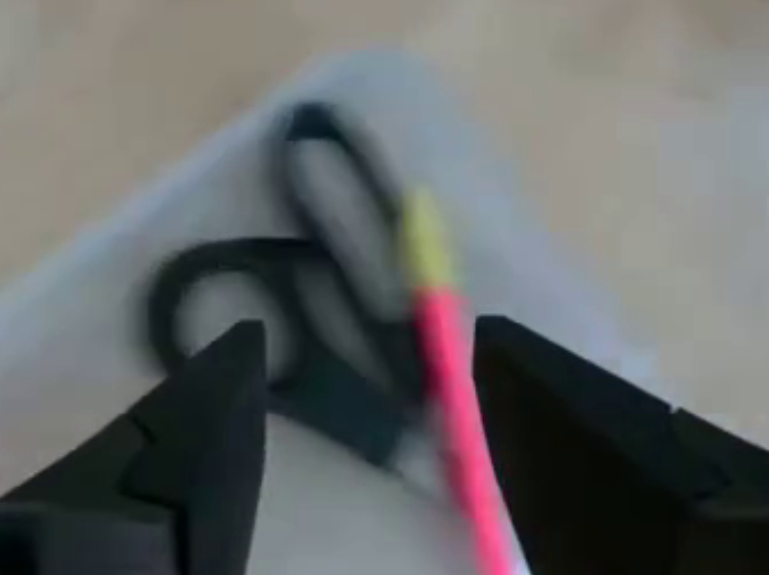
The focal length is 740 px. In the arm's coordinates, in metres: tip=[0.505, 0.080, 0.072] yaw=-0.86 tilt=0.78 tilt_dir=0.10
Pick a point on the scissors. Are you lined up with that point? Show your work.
Scissors: pixel (303, 307)
Going straight down, the gripper lands at: (197, 365)
Gap right in the image ≈ 0.021 m
Gap up in the image ≈ 0.014 m
Image right, in the arm's axes = (cos(yaw), sin(yaw)) = (cos(-0.86), sin(-0.86)) = (0.652, -0.758)
Image up, in the arm's axes = (-sin(yaw), cos(yaw)) = (0.758, 0.652)
Move = gap right × image right + gap up × image up = 0.021 × (0.652, -0.758) + 0.014 × (0.758, 0.652) = (0.024, -0.007) m
Target = tip + move = (0.505, 0.080) + (0.024, -0.007) = (0.529, 0.073) m
Distance to move = √(0.024² + (-0.007)²) = 0.025 m
Lined up (within 0.02 m)? 0.025 ≥ 0.02, so no
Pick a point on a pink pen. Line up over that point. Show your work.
Pink pen: pixel (460, 421)
Going straight down, the gripper lands at: (197, 365)
Gap right in the image ≈ 0.062 m
Gap up in the image ≈ -0.012 m
Image right, in the arm's axes = (cos(yaw), sin(yaw)) = (cos(-0.86), sin(-0.86)) = (0.652, -0.758)
Image up, in the arm's axes = (-sin(yaw), cos(yaw)) = (0.758, 0.652)
Move = gap right × image right + gap up × image up = 0.062 × (0.652, -0.758) + (-0.012) × (0.758, 0.652) = (0.031, -0.055) m
Target = tip + move = (0.505, 0.080) + (0.031, -0.055) = (0.536, 0.025) m
Distance to move = √(0.031² + (-0.055)²) = 0.063 m
Lined up to begin with (within 0.02 m)? 0.063 ≥ 0.02, so no
